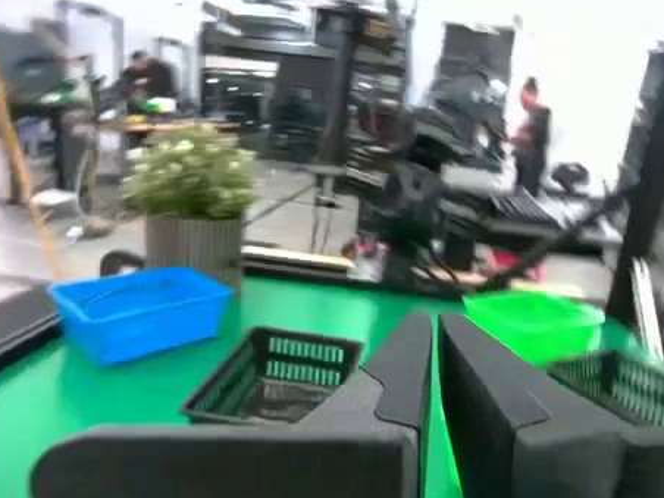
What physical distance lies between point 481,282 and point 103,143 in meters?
4.357

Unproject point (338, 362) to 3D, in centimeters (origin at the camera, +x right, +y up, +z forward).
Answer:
(0.8, -11.2, 47.3)

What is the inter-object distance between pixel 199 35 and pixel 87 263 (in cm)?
243.6

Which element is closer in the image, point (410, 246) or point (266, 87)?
point (410, 246)

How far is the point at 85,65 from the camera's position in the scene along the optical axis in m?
4.312

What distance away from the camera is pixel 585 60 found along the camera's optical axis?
3.207 meters

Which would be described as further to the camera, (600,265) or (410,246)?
(600,265)

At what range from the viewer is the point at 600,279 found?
85.8 centimetres

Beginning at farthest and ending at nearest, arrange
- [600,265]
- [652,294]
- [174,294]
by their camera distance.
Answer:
[600,265]
[652,294]
[174,294]

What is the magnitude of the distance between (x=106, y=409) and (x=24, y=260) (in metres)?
3.270

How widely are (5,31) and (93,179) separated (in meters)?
1.274

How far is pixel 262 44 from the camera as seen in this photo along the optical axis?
4493 millimetres

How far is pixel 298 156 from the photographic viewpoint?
15.220 feet

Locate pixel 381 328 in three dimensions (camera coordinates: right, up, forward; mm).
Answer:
(68, -107, 640)

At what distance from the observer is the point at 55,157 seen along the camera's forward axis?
4258 millimetres

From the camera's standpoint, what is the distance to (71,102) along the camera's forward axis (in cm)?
426.9

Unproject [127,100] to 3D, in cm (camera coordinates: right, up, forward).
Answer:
(-180.1, 131.8, 445.5)

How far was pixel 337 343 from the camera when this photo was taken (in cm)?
47.2

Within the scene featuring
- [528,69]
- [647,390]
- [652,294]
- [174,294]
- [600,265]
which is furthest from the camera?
[528,69]

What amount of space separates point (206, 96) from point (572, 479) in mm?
4925

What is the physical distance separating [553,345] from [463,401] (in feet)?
1.796

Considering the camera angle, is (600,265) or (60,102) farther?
(60,102)

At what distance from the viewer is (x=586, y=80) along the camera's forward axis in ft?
10.585
